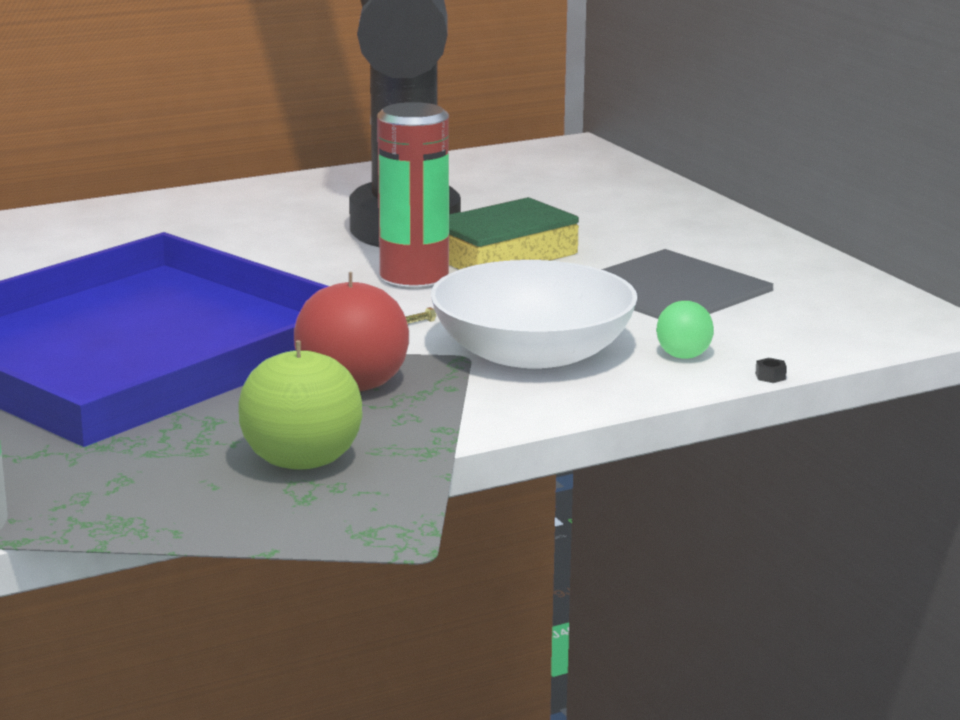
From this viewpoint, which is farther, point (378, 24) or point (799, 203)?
point (799, 203)

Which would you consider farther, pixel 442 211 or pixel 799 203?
pixel 799 203

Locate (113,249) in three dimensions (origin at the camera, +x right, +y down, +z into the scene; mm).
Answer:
(-277, -84, 1406)

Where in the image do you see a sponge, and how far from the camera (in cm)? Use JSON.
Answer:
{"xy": [511, 233], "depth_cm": 144.0}

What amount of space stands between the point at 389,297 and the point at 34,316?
29.3 cm

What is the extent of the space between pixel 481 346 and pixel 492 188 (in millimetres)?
444

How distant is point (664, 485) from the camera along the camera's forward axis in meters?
1.82

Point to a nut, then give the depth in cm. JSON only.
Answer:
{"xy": [771, 370], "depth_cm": 124.4}

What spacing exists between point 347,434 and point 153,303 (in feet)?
1.08

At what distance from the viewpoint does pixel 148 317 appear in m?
1.34

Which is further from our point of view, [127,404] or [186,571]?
[186,571]

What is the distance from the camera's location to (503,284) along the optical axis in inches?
52.73

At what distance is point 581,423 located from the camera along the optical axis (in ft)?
3.89

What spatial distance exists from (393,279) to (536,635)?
827mm

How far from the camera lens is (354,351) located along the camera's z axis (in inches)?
46.73

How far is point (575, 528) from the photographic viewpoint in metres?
2.00

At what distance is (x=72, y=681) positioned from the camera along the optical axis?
1.87 metres

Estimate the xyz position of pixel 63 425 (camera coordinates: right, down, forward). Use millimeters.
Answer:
(-258, 41, 1153)

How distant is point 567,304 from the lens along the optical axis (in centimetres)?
133.4
